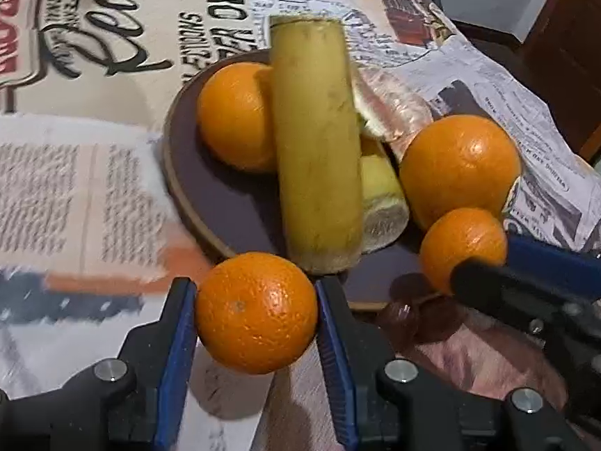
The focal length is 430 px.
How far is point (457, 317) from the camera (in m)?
0.179
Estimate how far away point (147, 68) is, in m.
0.280
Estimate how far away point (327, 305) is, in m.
0.104
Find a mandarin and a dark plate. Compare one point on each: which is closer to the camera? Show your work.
Mandarin: at (256, 312), depth: about 10.1 cm
Dark plate: at (188, 179), depth: about 20.5 cm
Depths: 10.1 < 20.5
Closer: mandarin
